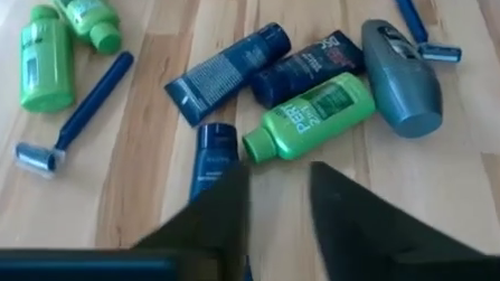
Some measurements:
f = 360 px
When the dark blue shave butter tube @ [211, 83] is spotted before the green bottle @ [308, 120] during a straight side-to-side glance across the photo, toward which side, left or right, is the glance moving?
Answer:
right
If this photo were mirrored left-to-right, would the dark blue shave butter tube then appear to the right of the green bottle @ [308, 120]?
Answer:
yes
